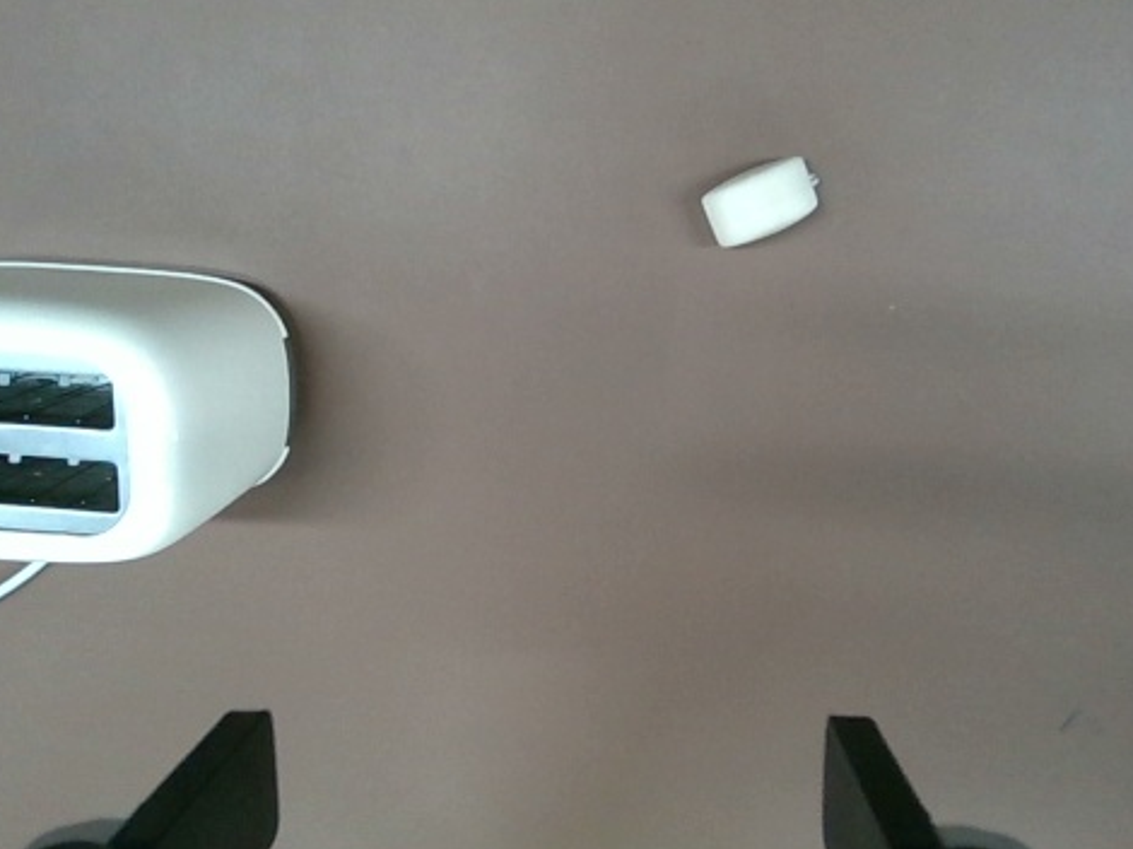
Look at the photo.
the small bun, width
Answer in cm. About 3.8cm
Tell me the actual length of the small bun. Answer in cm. About 6.7cm
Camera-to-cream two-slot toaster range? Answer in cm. About 46.9cm
